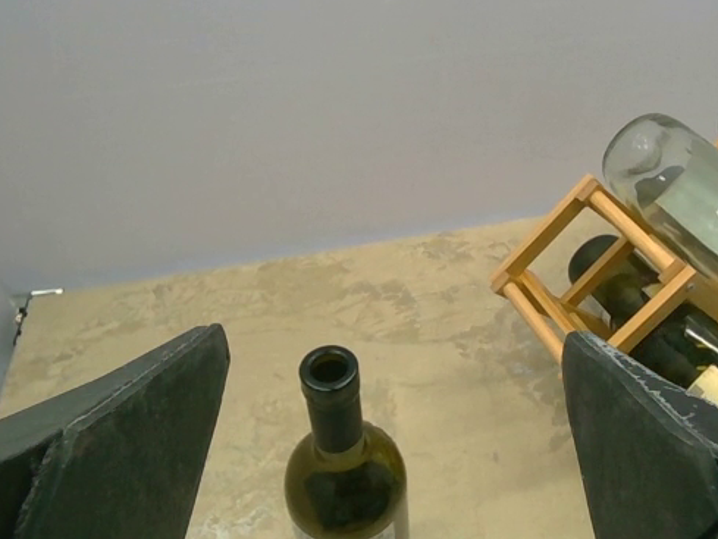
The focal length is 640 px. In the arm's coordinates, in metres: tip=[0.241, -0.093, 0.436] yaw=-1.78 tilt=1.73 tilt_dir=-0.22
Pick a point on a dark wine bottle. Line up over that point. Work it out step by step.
Dark wine bottle: at (661, 322)
Where the gripper would land: below the image
Gap right in the image ≈ 0.177 m
Gap up in the image ≈ 0.215 m
Image right, in the arm's axes = (cos(yaw), sin(yaw)) = (cos(-1.78), sin(-1.78)) = (-0.208, -0.978)
Image up, in the arm's axes = (-sin(yaw), cos(yaw)) = (0.978, -0.208)
Move = gap right × image right + gap up × image up = 0.177 × (-0.208, -0.978) + 0.215 × (0.978, -0.208) = (0.173, -0.218) m
Target = tip + move = (0.241, -0.093) + (0.173, -0.218) = (0.414, -0.311) m
Length of the move = √(0.173² + (-0.218)²) = 0.278 m
Lined up before moving (within 0.02 m)? 0.278 ≥ 0.02, so no
